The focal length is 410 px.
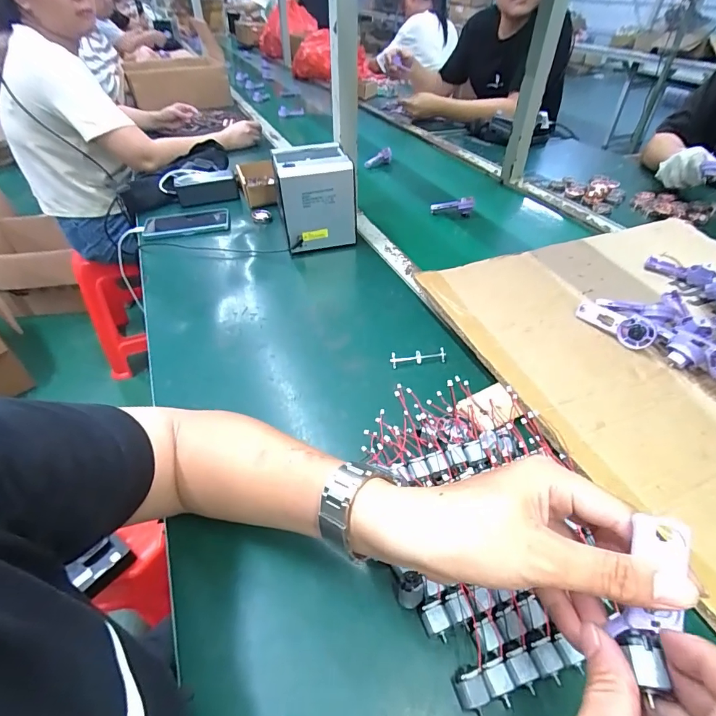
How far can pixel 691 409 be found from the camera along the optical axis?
0.462 m

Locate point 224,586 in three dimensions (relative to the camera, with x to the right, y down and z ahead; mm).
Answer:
(-113, 194, 349)

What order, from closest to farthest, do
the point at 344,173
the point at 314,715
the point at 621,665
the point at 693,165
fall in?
the point at 621,665 → the point at 314,715 → the point at 344,173 → the point at 693,165

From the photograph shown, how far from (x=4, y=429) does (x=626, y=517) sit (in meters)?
0.350

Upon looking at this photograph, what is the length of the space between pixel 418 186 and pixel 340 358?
27.59 inches

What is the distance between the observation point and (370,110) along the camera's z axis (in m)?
1.590

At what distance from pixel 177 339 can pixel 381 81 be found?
6.592 ft

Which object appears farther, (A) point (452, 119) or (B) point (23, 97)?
(A) point (452, 119)

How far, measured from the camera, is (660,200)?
36.47 inches

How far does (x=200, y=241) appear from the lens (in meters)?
0.804

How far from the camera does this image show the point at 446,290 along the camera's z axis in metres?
0.588

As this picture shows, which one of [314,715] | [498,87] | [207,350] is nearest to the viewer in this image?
[314,715]

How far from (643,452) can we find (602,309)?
0.206 m

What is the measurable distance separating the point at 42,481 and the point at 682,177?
3.945ft

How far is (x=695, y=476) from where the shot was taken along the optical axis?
39.8cm

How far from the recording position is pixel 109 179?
44.14 inches

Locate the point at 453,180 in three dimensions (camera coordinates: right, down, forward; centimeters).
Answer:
(27.8, -51.4, 118.5)

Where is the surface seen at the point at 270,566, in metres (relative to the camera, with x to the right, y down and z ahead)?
(-0.077, 0.182, 0.358)

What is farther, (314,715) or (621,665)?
(314,715)

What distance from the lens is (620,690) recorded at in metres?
0.180

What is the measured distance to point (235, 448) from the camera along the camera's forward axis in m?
0.319

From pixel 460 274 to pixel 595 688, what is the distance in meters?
0.524

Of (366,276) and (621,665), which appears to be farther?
(366,276)
